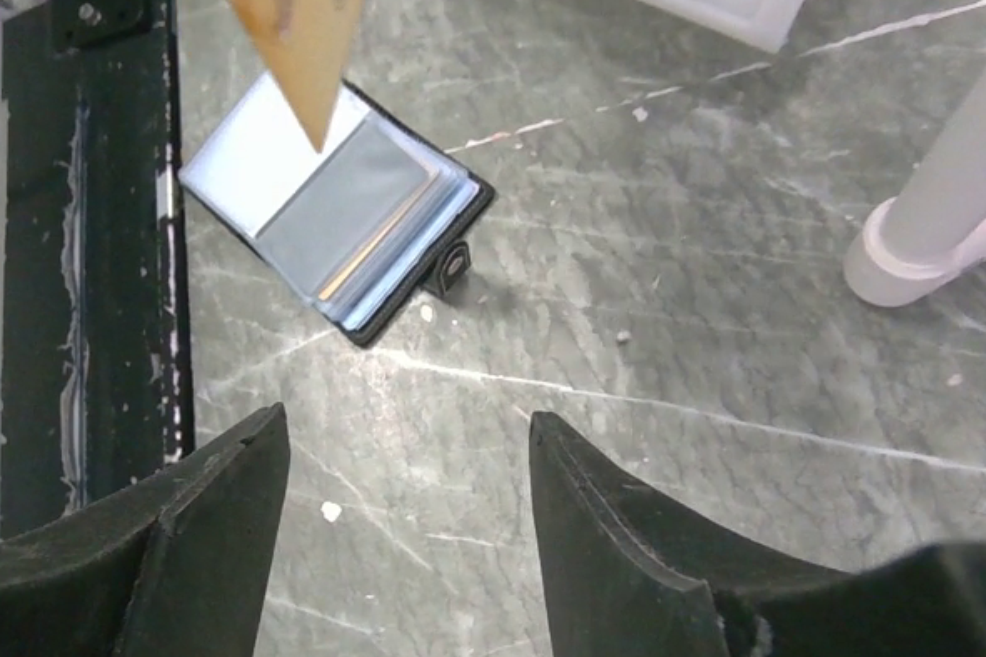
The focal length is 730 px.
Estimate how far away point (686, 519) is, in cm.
9.0
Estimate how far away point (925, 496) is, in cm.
28.2
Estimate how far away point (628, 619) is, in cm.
7.4
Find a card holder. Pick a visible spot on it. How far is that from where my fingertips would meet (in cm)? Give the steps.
Where the fingertips would meet: at (403, 429), depth ≈ 14.9 cm
Card holder: at (352, 215), depth ≈ 36.4 cm
Ahead = object depth − fingertip depth = 36.4 − 14.9 = 21.5 cm
Right of the fingertips ≈ -3.4 cm
Down from the fingertips ≈ -8.0 cm
Straight-line distance = √(ahead² + right² + down²) = √(21.5² + (-3.4)² + (-8.0)²) = 23.2 cm
